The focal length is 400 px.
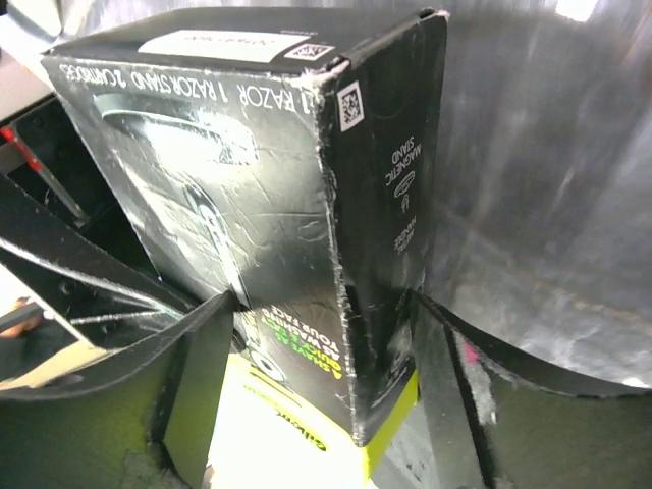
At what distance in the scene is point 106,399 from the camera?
63mm

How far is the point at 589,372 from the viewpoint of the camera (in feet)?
0.43

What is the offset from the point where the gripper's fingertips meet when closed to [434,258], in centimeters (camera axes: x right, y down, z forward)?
(4.8, -1.5, 1.8)

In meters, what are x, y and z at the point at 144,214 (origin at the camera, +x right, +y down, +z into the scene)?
(-0.066, -0.011, 0.144)

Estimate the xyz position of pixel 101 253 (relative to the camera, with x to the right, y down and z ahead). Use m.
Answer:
(-0.090, 0.003, 0.160)

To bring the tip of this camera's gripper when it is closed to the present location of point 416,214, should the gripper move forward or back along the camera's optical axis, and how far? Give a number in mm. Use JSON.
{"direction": "back", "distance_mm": 29}

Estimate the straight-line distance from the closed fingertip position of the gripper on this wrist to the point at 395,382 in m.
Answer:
0.04

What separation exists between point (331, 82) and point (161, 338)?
72 mm

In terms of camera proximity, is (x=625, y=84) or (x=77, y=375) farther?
(x=625, y=84)

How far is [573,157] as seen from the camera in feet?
0.38

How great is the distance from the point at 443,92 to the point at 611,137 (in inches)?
2.13

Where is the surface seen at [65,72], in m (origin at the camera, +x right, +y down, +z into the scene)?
(-0.076, -0.051, 0.116)

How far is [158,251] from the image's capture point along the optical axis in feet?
0.52

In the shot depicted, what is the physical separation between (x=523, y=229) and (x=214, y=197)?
10.0 cm

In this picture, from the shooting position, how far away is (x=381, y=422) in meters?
0.15

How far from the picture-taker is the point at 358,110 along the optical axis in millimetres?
82

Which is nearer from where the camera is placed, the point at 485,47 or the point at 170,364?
the point at 170,364

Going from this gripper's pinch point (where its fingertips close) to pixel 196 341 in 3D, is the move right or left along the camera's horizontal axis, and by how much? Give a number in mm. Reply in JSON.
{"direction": "left", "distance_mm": 32}

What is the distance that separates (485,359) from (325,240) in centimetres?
4.3

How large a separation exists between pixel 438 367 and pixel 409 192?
4.9cm

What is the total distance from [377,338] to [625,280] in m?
0.07

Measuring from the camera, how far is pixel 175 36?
0.11 m

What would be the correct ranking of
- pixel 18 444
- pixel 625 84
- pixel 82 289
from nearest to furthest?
pixel 18 444
pixel 625 84
pixel 82 289

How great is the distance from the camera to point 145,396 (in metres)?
0.08

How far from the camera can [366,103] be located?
83 millimetres

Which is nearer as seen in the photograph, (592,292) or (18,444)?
(18,444)

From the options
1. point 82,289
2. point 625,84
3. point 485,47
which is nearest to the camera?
point 625,84
